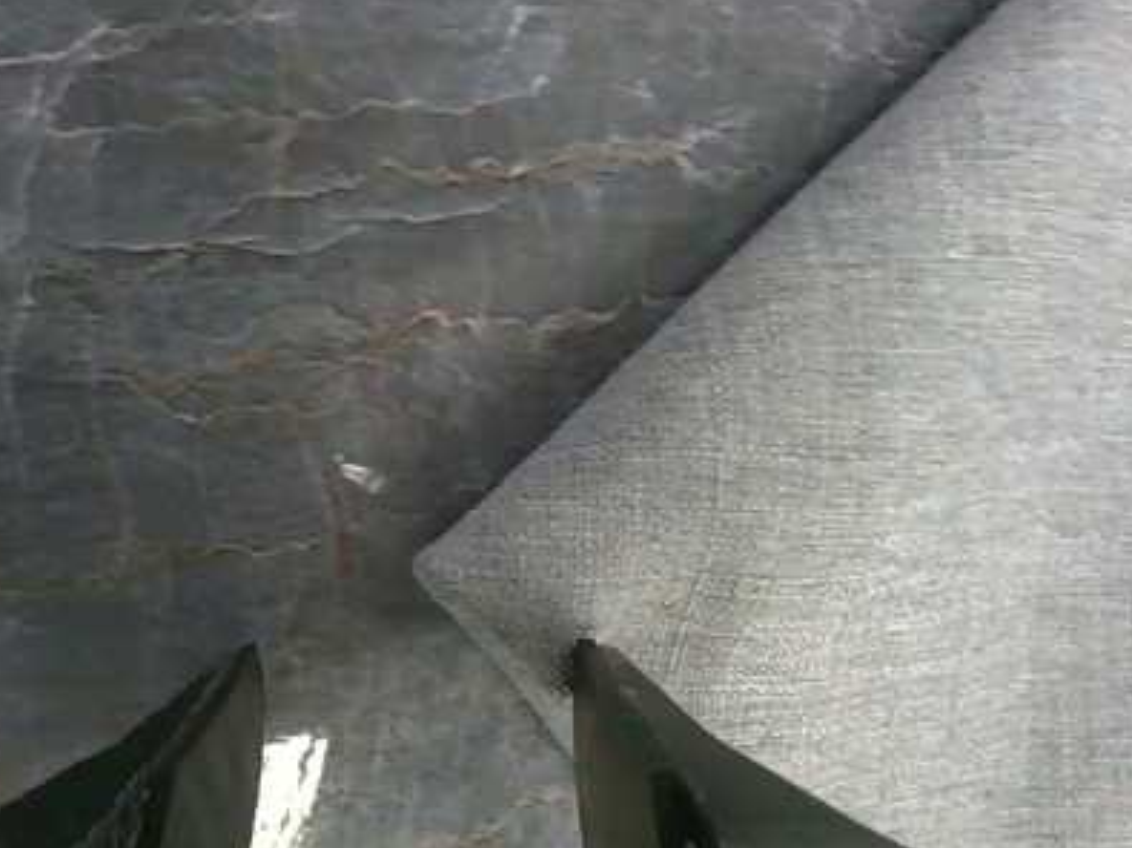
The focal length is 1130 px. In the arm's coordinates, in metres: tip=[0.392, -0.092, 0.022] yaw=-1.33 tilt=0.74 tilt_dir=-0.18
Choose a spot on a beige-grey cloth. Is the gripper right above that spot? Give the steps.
Beige-grey cloth: at (950, 505)
Where the gripper would land: (389, 652)
Gap right in the picture: about 0.086 m
Gap up in the picture: about 0.018 m
Picture right, in the arm's axes = (cos(yaw), sin(yaw)) = (cos(-1.33), sin(-1.33)) = (0.238, -0.971)
Picture up, in the arm's axes = (-sin(yaw), cos(yaw)) = (0.971, 0.238)
Move = gap right * picture right + gap up * picture up = 0.086 * (0.238, -0.971) + 0.018 * (0.971, 0.238) = (0.038, -0.079) m
Target = tip + move = (0.392, -0.092) + (0.038, -0.079) = (0.430, -0.171) m
Distance to move = sqrt(0.038^2 + (-0.079)^2) = 0.088 m
Lined up (within 0.02 m)? 0.088 >= 0.02, so no
